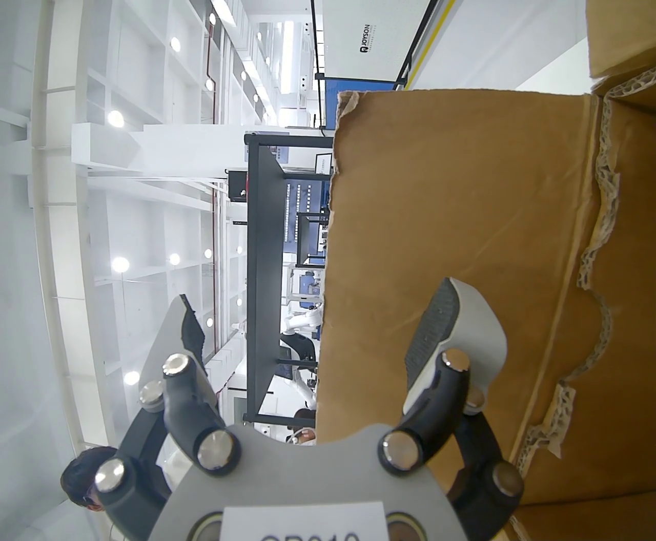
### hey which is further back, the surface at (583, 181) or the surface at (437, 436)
The surface at (583, 181)

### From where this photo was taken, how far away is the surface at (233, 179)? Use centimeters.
Approx. 361.9 cm

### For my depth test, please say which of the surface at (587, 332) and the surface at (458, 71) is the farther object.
The surface at (458, 71)

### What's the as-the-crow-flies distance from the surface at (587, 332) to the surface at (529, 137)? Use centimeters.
Approx. 10.0 cm

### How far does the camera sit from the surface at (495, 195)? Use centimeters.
Approx. 11.4 cm

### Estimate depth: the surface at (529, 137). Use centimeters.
Approx. 10.6 cm

